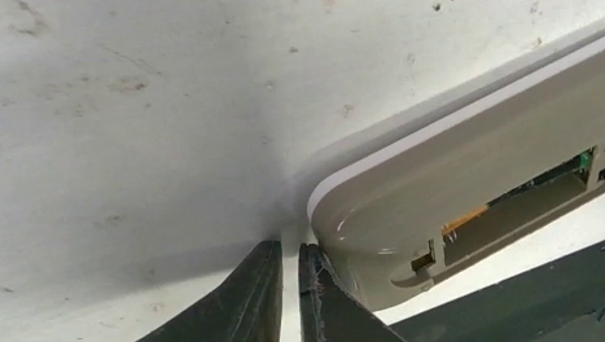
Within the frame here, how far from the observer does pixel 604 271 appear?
0.254 m

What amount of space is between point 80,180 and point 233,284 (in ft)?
0.122

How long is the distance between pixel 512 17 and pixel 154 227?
0.310 ft

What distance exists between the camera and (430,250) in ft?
0.507

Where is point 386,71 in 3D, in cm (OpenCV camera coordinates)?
(1.9, -2.2, 12.4)

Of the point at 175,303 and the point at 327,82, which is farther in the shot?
the point at 175,303

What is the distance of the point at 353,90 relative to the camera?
124mm

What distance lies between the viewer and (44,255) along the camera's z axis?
0.121 metres

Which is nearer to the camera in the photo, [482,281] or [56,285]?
[56,285]

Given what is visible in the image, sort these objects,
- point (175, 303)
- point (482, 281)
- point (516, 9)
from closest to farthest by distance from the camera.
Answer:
1. point (516, 9)
2. point (175, 303)
3. point (482, 281)

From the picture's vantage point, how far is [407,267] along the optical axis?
0.154 metres

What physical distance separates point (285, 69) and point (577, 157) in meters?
0.096

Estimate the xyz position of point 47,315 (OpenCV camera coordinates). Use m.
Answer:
(-0.061, 0.035, 0.134)

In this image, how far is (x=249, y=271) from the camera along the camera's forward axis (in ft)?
0.382

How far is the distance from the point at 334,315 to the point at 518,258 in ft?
0.471

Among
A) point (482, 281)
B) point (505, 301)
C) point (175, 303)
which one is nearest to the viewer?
point (175, 303)

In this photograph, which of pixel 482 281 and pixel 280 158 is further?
pixel 482 281

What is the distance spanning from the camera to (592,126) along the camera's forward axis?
0.146m

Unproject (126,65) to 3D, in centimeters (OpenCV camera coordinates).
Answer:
(-3.1, -1.9, 10.0)

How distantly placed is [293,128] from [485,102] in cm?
5.0

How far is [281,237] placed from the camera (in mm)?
148

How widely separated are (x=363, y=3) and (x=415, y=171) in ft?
0.142

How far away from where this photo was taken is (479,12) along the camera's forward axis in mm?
123
